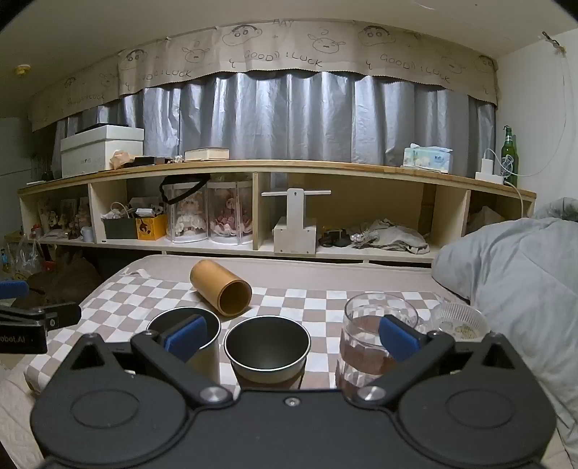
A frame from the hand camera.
### How far from the camera would you say the grey duvet at (524, 281) is?
The camera is 16.1 inches from the grey duvet at (524, 281).

### Estimate the camera's range to the surface at (208, 48).
That's 34.6 inches.

### How distant is the surface at (477, 130) from the grey duvet at (524, 281)?
That's roughly 35.6 inches.

### How far does the surface at (477, 130) lie from the point of view of this shot?
37.2 inches or so.

